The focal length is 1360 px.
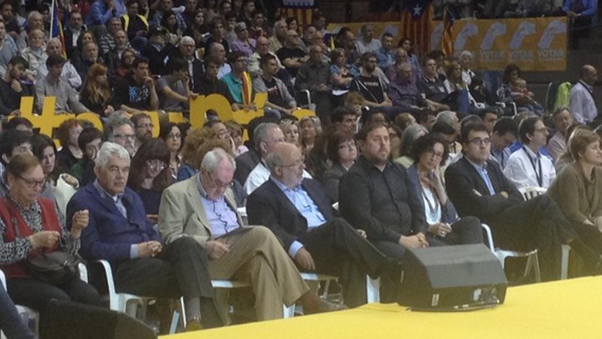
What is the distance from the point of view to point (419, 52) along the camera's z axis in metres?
20.5

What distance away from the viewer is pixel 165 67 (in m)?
15.1

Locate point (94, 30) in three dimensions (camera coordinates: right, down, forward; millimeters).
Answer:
(-2455, -1643, 16078)

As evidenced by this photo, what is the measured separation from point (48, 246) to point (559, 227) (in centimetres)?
378

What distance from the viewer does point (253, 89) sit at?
49.2 ft

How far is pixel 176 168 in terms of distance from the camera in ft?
31.9

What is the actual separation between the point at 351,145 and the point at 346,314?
3.65 metres

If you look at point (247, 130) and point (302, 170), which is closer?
point (302, 170)

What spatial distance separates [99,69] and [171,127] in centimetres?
322

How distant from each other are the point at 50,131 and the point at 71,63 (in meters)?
2.55

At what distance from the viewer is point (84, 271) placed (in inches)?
273

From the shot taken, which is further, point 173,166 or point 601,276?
point 173,166

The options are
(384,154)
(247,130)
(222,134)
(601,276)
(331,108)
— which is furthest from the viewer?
(331,108)

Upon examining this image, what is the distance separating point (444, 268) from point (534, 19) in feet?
47.0

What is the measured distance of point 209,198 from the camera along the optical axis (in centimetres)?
767

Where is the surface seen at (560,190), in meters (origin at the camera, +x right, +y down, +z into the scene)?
(1.80, 0.14, 9.40)

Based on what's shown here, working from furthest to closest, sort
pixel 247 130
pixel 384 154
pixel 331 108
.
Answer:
pixel 331 108
pixel 247 130
pixel 384 154

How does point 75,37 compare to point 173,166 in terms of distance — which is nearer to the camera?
point 173,166

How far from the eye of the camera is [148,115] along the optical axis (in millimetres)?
11719

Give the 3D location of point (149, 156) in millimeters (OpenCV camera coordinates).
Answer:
(-899, -78, 8055)

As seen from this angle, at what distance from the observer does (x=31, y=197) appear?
6762mm

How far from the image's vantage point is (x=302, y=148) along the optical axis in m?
10.9

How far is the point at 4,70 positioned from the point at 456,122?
192 inches
